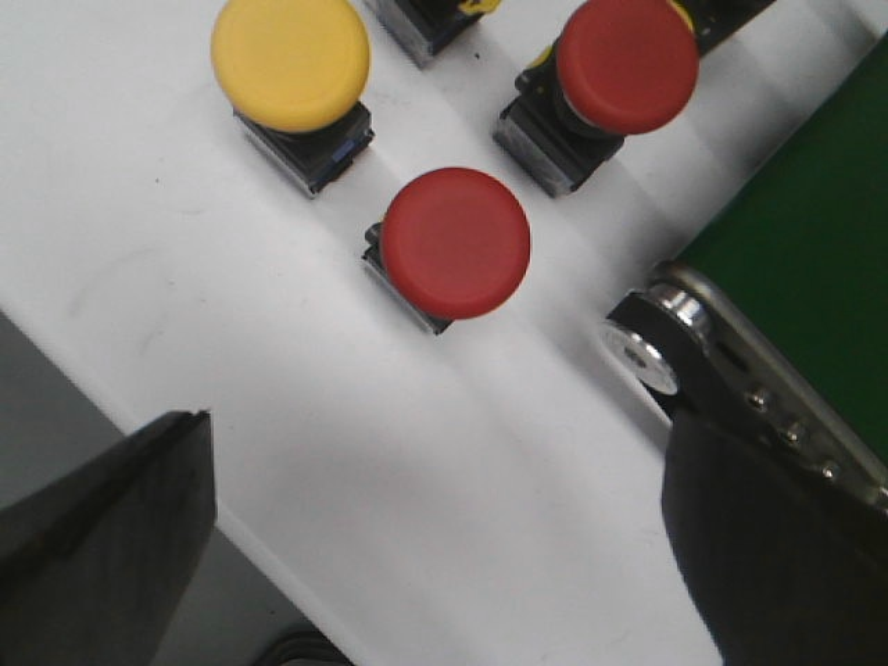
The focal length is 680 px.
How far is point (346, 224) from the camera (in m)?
0.24
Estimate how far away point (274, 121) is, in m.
0.17
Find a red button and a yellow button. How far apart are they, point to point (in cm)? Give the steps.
Red button: at (454, 242), depth: about 17.0 cm
Yellow button: at (292, 58), depth: about 16.5 cm
Offset in the image plane: about 5.9 cm
Depth offset = 17.0 - 16.5 = 0.5 cm
Total distance = sqrt(offset in the image plane^2 + depth offset^2) = sqrt(5.9^2 + 0.5^2) = 5.9 cm
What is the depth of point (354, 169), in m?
0.24
